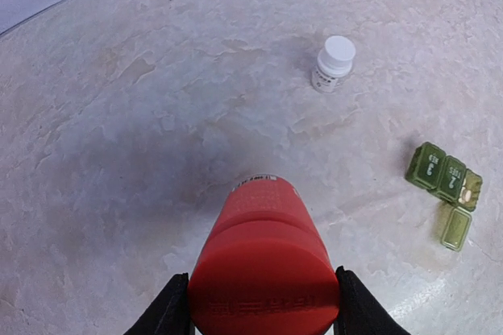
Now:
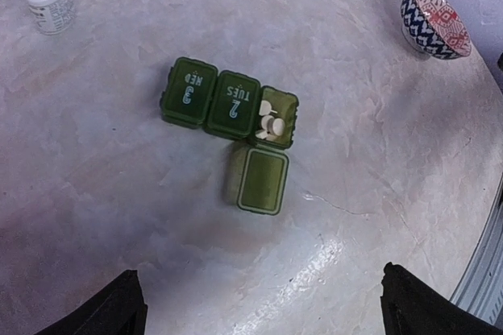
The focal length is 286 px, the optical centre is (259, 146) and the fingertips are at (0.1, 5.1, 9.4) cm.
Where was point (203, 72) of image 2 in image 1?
[438, 154]
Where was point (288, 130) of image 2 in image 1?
[473, 199]
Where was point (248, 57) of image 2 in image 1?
[453, 141]
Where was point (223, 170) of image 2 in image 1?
[433, 218]
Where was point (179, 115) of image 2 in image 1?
[423, 181]
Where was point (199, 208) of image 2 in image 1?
[416, 240]
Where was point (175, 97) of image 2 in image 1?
[422, 169]
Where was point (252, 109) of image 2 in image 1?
[459, 184]
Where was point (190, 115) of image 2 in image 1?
[429, 182]
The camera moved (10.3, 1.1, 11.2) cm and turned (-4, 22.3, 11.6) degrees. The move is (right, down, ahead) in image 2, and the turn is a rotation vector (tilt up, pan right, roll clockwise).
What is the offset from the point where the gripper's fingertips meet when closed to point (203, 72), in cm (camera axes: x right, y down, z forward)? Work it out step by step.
In image 1: (438, 154)
Lens distortion: too large to triangulate
Estimated depth ≈ 17.3 cm
Right of the camera ≈ -3.5 cm
Down from the camera ≈ -4.7 cm
Offset = (right, down, depth) - fingertips = (-3.5, -4.7, 17.3) - (0.1, 5.1, 9.4) = (-3.6, -9.8, 7.9) cm
Between the fingers? no
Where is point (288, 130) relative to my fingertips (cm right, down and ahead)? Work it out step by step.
In image 1: (473, 199)
Lens distortion: too large to triangulate
Estimated depth ≈ 19.1 cm
Right of the camera = (x - centre x) * depth / focal length = (288 - 259) * 19.1 / 286 = 1.9 cm
Down from the camera = (y - centre y) * depth / focal length = (130 - 146) * 19.1 / 286 = -1.1 cm
Offset = (right, down, depth) - fingertips = (1.9, -1.1, 19.1) - (0.1, 5.1, 9.4) = (1.8, -6.2, 9.7) cm
Between the fingers? no
